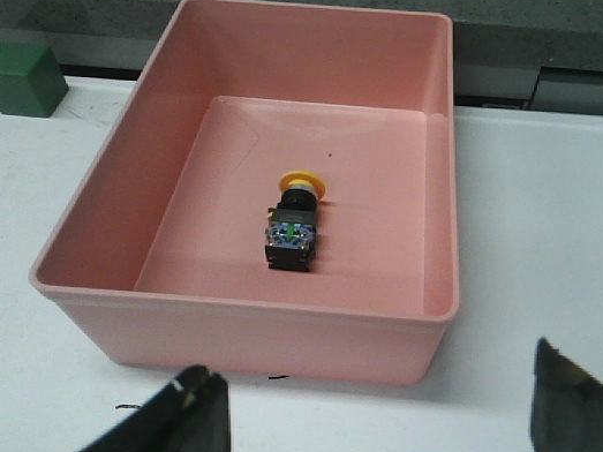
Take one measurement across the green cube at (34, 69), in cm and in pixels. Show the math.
Physical span ≈ 6.5 cm
Edges: (34, 44), (34, 115)
Apparent span = 115 - 44 = 71 px
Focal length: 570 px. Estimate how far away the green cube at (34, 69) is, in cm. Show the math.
Distance = focal length * physical span / apparent span = 570 * 6.5 / 71 = 52.2 cm
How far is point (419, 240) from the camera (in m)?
0.469
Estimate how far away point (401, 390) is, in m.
0.387
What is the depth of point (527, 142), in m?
0.553
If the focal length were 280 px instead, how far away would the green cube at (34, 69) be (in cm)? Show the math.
Distance = focal length * physical span / apparent span = 280 * 6.5 / 71 = 25.6 cm
